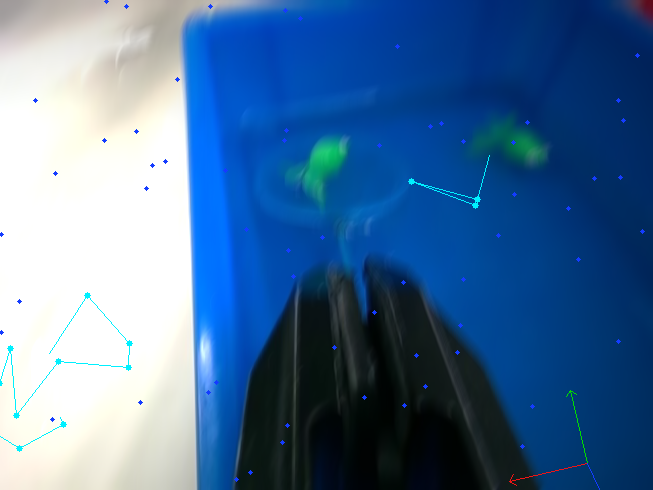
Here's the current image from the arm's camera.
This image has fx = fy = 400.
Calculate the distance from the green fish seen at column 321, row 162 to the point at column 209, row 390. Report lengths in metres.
About 0.124 metres

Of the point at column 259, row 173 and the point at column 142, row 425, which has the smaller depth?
The point at column 142, row 425

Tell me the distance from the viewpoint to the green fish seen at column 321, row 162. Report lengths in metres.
About 0.187 metres

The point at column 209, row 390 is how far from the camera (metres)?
About 0.087 metres

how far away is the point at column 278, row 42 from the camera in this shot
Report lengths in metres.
About 0.197 metres

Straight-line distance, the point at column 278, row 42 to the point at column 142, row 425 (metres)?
About 0.184 metres

